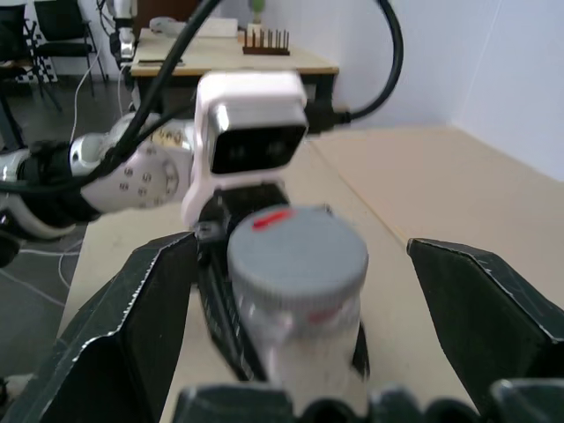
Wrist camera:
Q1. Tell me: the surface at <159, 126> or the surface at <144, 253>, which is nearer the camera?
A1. the surface at <144, 253>

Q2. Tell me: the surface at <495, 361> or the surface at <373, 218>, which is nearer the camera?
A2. the surface at <495, 361>

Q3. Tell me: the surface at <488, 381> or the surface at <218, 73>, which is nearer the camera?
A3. the surface at <488, 381>

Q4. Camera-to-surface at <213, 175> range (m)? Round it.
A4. 0.17 meters

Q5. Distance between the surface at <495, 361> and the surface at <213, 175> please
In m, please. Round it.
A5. 0.14 meters

